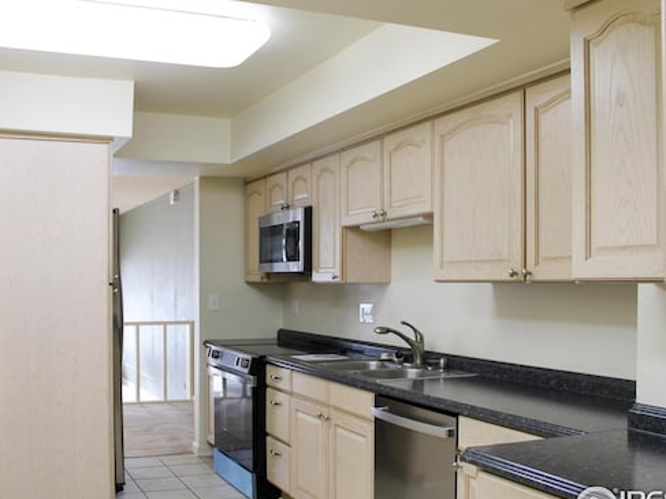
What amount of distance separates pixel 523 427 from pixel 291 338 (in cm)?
329

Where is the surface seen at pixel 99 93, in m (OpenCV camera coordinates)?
(-1.23, -0.82, 3.98)

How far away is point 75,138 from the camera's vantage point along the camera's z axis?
13.1 feet

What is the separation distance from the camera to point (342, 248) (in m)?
4.27

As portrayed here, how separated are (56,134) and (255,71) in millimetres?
1086

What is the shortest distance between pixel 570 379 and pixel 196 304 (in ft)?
10.5

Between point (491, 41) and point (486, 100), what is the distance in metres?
0.59

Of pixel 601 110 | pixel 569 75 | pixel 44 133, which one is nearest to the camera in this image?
pixel 601 110

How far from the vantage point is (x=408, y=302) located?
417 centimetres

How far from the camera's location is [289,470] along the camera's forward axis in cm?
413

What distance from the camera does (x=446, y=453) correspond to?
2.73 metres

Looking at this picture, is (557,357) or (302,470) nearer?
(557,357)

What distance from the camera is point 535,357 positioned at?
3199 mm

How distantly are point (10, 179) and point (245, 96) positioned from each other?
1394 millimetres

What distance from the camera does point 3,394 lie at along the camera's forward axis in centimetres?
379

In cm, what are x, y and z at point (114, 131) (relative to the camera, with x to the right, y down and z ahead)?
(-116, -62, 400)

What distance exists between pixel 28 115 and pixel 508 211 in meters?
2.45

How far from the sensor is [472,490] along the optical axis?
2.56 m

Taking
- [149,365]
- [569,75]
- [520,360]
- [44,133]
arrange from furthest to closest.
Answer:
[149,365]
[44,133]
[520,360]
[569,75]

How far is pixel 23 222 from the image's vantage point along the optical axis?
3.86 meters

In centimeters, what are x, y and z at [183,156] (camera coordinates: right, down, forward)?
(-97, -61, 494)

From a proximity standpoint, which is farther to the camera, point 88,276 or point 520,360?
point 88,276

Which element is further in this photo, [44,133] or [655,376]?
[44,133]
